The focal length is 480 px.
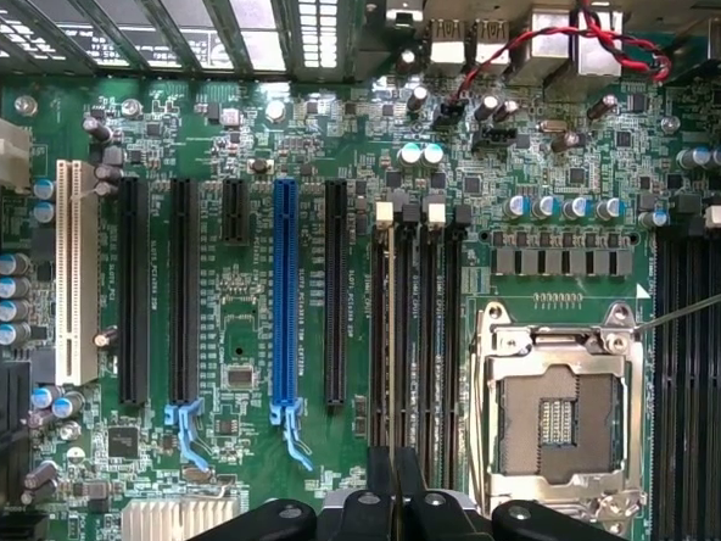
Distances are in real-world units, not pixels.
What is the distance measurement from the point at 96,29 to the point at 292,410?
0.501 feet

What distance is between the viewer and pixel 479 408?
0.188m

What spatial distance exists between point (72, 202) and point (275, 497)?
144 millimetres

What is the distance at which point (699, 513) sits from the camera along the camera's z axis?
207 mm

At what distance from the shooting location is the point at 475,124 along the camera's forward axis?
0.206m

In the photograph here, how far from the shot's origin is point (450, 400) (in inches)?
7.90

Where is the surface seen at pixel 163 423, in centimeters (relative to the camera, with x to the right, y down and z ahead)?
(-8.2, 6.3, 19.6)

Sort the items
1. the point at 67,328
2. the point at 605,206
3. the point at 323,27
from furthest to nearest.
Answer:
1. the point at 605,206
2. the point at 67,328
3. the point at 323,27

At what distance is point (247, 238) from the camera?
197mm

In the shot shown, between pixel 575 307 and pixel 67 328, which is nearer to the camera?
pixel 67 328

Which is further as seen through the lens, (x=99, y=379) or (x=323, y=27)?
(x=99, y=379)

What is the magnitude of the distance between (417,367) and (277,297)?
0.065 meters

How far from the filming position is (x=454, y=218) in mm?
186

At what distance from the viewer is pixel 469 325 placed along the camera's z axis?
204mm

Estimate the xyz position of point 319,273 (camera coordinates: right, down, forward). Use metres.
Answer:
(-0.017, 0.001, 0.201)

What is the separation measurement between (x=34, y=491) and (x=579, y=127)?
0.271 meters

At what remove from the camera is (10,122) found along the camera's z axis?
19.3cm

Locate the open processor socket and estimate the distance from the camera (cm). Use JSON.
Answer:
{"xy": [560, 403], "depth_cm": 20.5}

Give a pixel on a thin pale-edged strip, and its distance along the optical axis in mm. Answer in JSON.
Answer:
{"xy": [390, 336], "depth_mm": 197}
